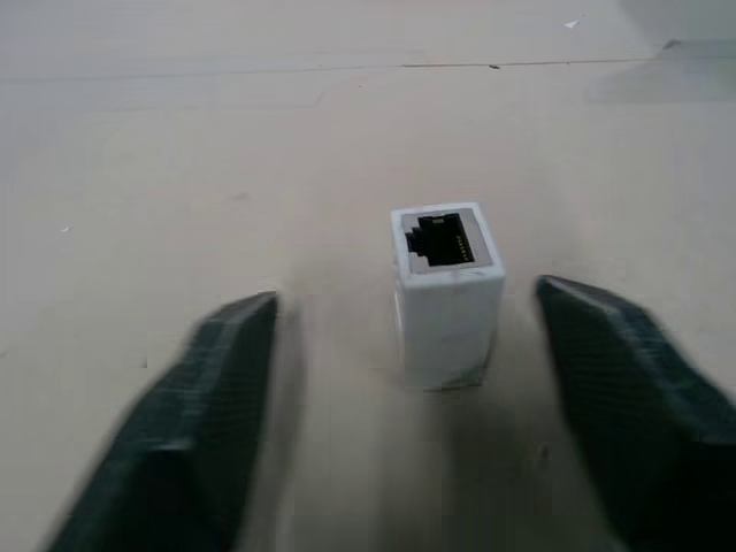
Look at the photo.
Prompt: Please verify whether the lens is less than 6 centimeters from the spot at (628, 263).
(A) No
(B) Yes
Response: A

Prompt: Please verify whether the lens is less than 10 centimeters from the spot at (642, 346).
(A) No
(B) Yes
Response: B

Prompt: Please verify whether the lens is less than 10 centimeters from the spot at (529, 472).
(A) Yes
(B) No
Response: A

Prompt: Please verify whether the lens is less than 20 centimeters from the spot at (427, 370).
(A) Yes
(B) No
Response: A

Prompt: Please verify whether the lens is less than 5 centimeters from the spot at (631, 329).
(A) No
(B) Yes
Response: A

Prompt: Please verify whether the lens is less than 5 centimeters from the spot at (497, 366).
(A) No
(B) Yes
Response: A

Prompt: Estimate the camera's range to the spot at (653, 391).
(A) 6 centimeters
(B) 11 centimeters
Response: A

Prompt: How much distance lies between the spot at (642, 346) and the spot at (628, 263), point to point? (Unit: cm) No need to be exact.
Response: 6 centimeters

